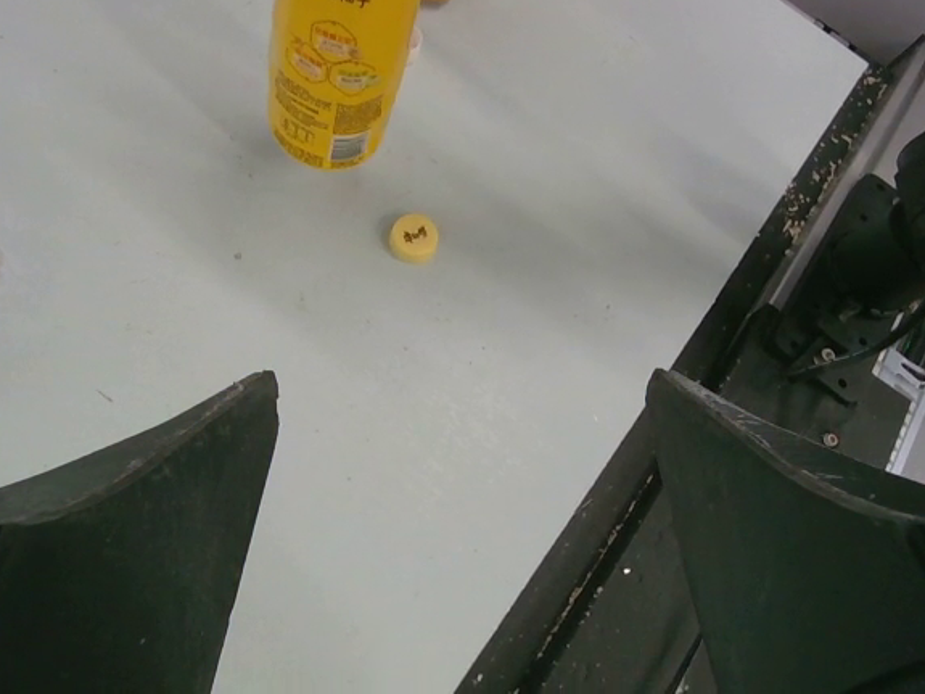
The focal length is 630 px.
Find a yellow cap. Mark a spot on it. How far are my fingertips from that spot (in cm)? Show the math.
Where the fingertips would meet: pixel (462, 387), depth ≈ 14.9 cm
Yellow cap: pixel (412, 235), depth ≈ 39.6 cm
Ahead = object depth − fingertip depth = 39.6 − 14.9 = 24.7 cm
Right of the fingertips ≈ -3.5 cm
Down from the fingertips ≈ -6.6 cm
Straight-line distance = √(ahead² + right² + down²) = √(24.7² + (-3.5)² + (-6.6)²) = 25.8 cm
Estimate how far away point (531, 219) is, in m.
0.431
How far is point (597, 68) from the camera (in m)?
0.499
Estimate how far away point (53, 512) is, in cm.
7.3
